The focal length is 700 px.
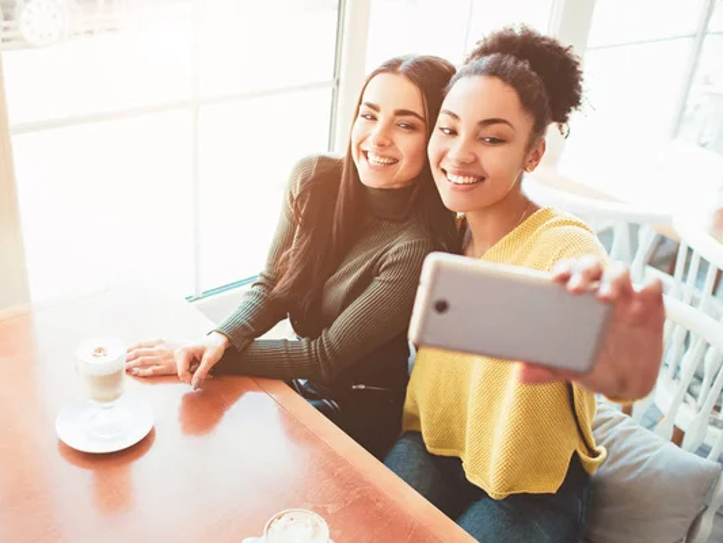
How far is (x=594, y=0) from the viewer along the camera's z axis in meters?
2.52

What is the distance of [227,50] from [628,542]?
4.38 ft

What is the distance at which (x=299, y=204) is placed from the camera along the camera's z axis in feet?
4.53

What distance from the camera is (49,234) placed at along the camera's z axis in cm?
159

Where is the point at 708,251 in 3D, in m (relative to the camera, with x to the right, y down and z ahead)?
(0.80, -0.05, 1.59)

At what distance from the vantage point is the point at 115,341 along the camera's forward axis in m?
1.05

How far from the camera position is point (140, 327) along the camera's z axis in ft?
4.12

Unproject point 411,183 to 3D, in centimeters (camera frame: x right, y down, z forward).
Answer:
(9, -16, 126)

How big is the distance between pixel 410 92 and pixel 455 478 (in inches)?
26.2

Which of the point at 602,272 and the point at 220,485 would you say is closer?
the point at 602,272

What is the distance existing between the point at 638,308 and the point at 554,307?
6.3 inches

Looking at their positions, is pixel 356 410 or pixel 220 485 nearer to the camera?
pixel 220 485

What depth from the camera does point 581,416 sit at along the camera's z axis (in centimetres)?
109

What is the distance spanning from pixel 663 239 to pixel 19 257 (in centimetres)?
282

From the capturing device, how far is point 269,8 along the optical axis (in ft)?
5.58

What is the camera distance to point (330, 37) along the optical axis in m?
1.84

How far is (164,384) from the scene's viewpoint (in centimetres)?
112

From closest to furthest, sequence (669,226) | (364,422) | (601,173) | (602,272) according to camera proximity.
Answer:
(602,272), (364,422), (669,226), (601,173)

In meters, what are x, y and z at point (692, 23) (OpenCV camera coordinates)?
(1.38, -1.04, 2.90)

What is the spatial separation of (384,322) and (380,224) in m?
0.21

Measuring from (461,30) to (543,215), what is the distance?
49.3 inches

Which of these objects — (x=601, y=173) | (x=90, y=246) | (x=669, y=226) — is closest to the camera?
(x=90, y=246)

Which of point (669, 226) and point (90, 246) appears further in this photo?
point (669, 226)
